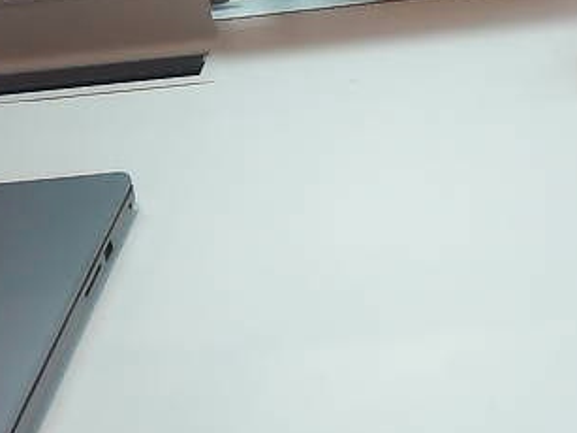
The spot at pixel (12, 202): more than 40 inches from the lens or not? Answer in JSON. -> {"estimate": false}
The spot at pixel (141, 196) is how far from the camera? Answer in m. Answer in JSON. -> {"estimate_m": 0.511}
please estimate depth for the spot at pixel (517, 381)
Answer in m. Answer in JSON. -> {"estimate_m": 0.326}
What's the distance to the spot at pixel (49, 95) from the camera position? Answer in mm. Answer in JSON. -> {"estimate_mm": 684}
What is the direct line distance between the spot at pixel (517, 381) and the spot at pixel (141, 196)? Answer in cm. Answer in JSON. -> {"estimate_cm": 26.5}
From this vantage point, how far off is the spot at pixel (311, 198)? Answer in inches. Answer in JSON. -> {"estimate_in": 18.8}
